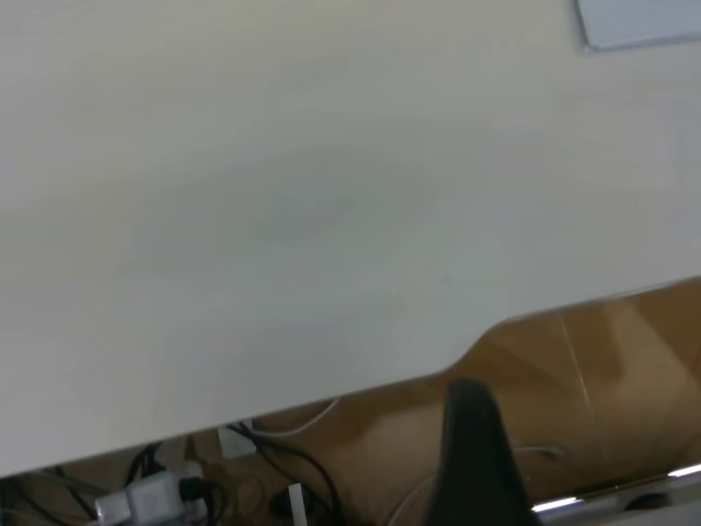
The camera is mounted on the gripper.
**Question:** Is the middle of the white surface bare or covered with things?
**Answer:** Bare

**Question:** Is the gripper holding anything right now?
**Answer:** No, it doesn't appear to be holding anything.

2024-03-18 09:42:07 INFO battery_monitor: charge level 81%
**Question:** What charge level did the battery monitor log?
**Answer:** The battery monitor logged a charge level of 81%.

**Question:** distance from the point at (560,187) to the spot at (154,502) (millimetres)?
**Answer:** About 911 mm.

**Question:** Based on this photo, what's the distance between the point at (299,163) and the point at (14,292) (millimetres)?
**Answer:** Somewhere around 219 mm.

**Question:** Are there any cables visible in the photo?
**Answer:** Yes, there are several cables near the bottom left.

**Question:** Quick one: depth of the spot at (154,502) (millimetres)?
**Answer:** I'd estimate 1122 mm.

